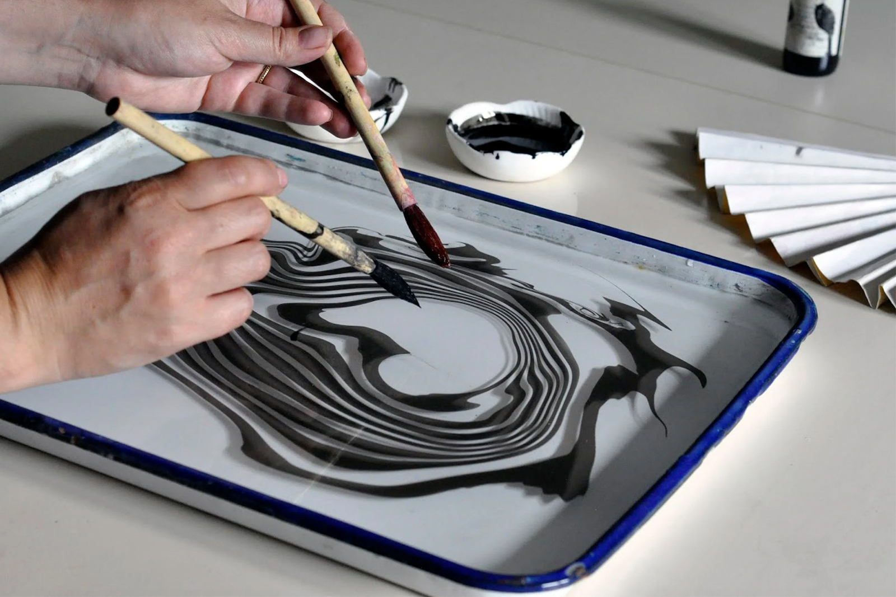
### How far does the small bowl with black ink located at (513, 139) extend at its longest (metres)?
roughly 0.092 metres

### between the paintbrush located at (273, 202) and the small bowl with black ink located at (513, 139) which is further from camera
the small bowl with black ink

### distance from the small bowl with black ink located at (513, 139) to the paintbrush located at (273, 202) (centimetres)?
roughly 29.8 centimetres

